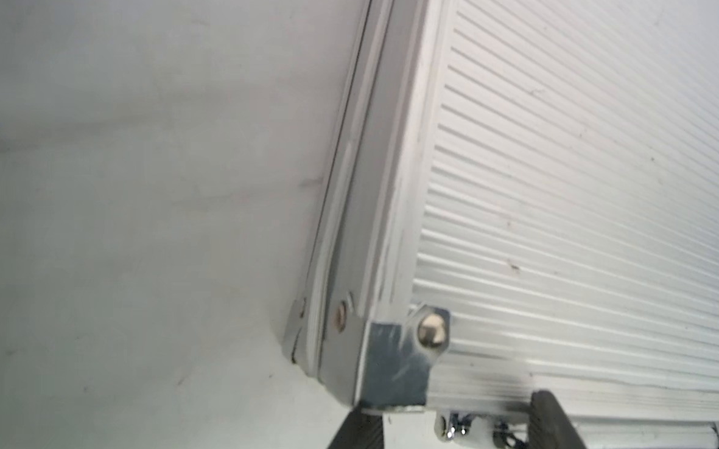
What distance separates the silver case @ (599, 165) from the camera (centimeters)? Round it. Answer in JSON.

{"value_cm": 11}

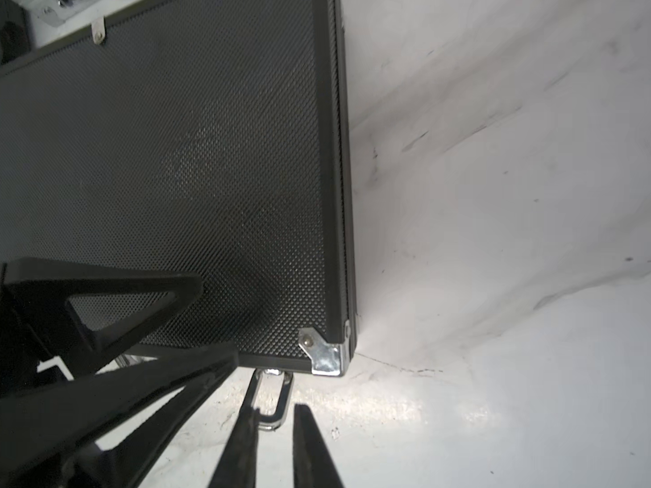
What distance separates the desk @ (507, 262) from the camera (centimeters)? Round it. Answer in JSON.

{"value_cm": 19}

